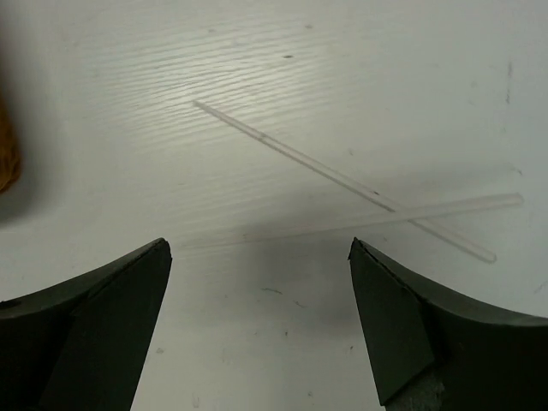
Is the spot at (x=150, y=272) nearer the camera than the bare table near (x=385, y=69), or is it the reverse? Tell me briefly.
the spot at (x=150, y=272)
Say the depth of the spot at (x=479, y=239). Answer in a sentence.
I'd say 9.2 inches.
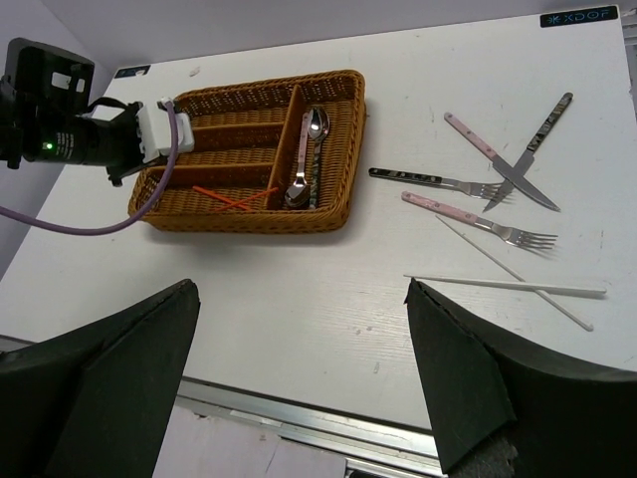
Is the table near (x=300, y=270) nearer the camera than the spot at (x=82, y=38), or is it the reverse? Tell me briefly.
the table near (x=300, y=270)
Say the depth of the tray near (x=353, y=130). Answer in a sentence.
I'd say 23.7 inches.
